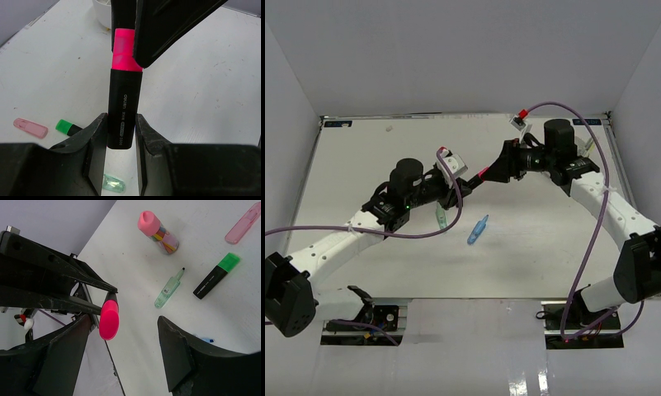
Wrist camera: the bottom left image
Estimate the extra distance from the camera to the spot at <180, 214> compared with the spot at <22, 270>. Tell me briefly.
My estimate is 25.3 centimetres.
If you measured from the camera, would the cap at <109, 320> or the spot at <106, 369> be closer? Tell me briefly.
The cap at <109, 320> is closer.
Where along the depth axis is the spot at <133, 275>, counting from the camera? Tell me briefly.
49.1 centimetres or so.
